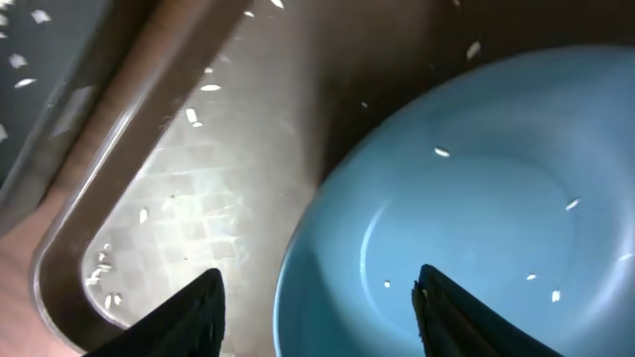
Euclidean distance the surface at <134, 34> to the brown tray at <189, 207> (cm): 8.0
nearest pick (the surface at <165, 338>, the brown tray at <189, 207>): surface at <165, 338>
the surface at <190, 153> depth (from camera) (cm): 15.0
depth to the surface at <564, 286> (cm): 17.2
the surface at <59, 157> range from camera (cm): 14.5
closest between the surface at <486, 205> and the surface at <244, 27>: surface at <244, 27>
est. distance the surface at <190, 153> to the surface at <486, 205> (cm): 14.5
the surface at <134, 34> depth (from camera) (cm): 13.3
